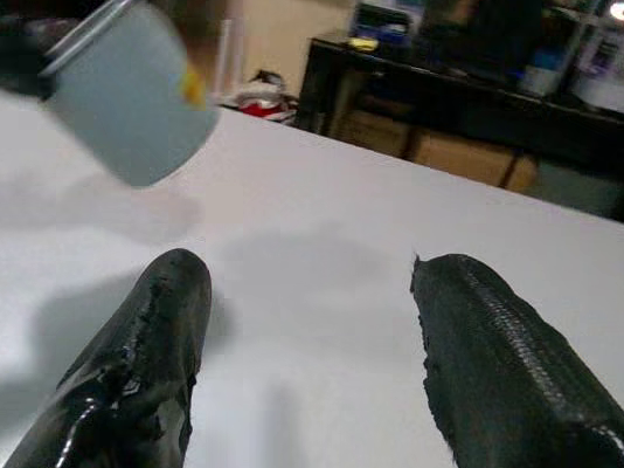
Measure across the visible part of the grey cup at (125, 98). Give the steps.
Actual span: about 7.9 cm
Endpoints: (79, 138), (185, 48)
Span in the image = sqrt((185 - 79)^2 + (138 - 48)^2) = 139 px
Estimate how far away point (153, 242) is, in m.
0.34
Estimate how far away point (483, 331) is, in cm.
7.0
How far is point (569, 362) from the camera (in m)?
0.06
